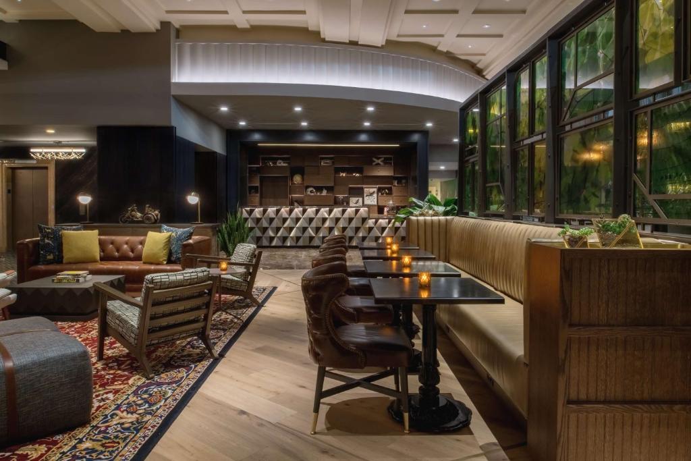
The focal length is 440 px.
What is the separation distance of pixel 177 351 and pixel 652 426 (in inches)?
130

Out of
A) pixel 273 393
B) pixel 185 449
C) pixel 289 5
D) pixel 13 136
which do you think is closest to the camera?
pixel 185 449

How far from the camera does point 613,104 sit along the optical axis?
303 centimetres

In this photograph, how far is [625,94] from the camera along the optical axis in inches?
116

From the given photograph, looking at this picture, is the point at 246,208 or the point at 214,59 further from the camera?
the point at 246,208

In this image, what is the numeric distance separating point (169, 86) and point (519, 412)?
311 inches

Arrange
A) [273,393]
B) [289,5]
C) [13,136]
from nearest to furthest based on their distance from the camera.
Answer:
1. [273,393]
2. [289,5]
3. [13,136]

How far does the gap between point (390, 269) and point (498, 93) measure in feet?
10.9

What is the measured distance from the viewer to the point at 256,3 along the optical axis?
769cm

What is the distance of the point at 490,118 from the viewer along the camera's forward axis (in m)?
5.83

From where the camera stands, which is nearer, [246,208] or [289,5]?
[289,5]

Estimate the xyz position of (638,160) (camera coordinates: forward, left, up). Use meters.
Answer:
(2.88, -1.93, 0.46)

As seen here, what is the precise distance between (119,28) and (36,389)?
7.68 metres

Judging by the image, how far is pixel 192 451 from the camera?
84.8 inches

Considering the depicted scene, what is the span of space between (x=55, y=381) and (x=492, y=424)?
237cm

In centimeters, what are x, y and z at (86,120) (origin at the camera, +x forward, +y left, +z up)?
(808, 479, 204)

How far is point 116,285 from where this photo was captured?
474 cm

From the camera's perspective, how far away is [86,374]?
241 cm

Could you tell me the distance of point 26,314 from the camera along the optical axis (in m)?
4.50

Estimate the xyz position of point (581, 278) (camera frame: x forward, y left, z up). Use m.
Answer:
(1.81, -0.98, -0.20)

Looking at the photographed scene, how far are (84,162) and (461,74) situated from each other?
935cm

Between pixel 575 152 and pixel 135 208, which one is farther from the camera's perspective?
pixel 135 208

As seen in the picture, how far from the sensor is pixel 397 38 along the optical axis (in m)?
9.16
